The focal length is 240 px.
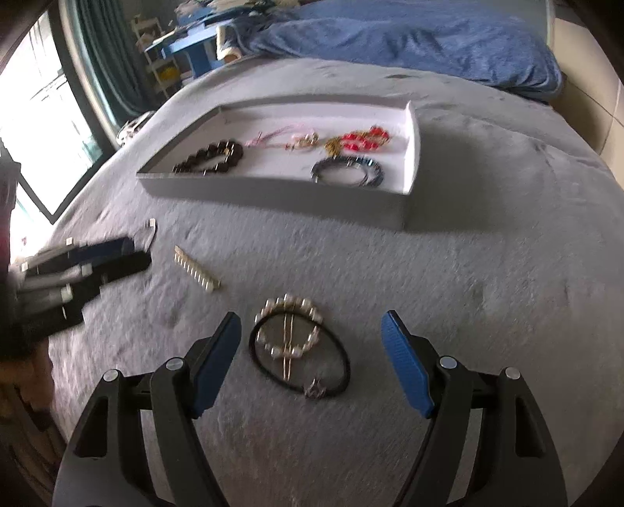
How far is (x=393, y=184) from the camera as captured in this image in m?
0.192

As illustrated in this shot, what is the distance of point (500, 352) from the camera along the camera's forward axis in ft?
0.337

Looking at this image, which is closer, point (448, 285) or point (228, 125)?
point (448, 285)

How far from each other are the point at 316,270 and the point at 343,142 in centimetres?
16.0

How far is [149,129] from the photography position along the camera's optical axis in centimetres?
41.0

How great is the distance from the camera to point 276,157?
24.1cm

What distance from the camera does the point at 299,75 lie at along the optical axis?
0.483 meters

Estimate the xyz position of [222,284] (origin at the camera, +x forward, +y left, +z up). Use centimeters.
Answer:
(15.9, 6.0, -2.0)

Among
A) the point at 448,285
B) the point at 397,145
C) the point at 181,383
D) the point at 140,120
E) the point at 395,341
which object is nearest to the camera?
the point at 181,383

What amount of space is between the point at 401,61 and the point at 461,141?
24.95 inches

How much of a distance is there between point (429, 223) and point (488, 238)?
0.172 feet

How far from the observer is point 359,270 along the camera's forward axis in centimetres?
15.2

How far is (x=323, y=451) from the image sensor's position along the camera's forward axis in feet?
0.301

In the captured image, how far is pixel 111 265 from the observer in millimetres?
111

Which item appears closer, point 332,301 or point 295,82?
point 332,301

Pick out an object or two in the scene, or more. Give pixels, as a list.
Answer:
- window (35, 129)
- black hair tie (291, 332)

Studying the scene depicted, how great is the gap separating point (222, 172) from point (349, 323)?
0.200 metres

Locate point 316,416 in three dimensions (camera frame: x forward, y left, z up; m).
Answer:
(0.104, -0.004, -0.083)
